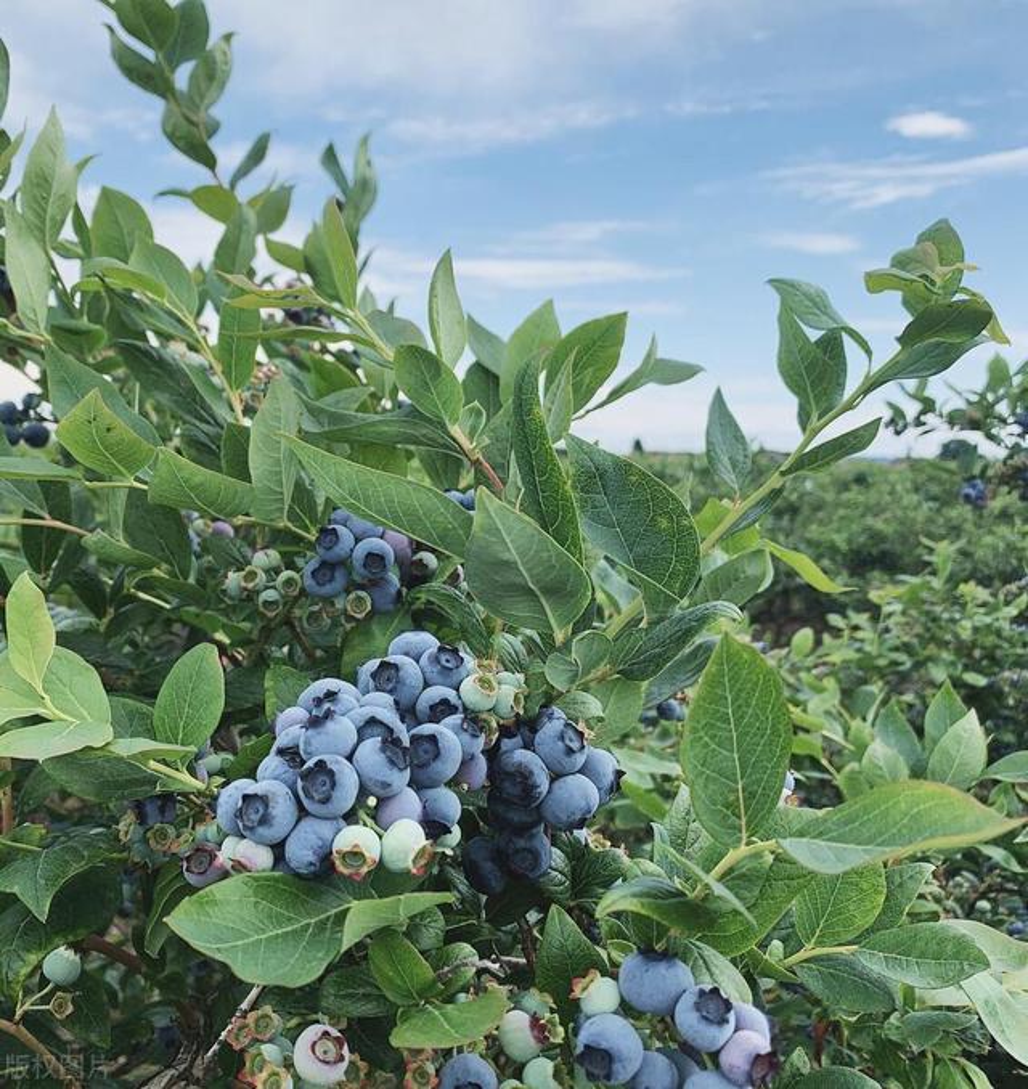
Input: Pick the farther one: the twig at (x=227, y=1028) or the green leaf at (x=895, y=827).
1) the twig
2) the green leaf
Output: 1) the twig
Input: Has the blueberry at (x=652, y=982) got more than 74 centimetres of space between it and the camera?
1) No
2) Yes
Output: 1) No
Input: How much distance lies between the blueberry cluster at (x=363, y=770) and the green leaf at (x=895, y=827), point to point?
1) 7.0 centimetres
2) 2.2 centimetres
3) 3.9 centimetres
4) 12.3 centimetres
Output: 4) 12.3 centimetres
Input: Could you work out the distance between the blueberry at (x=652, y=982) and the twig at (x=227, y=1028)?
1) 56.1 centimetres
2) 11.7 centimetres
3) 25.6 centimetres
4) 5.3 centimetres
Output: 2) 11.7 centimetres
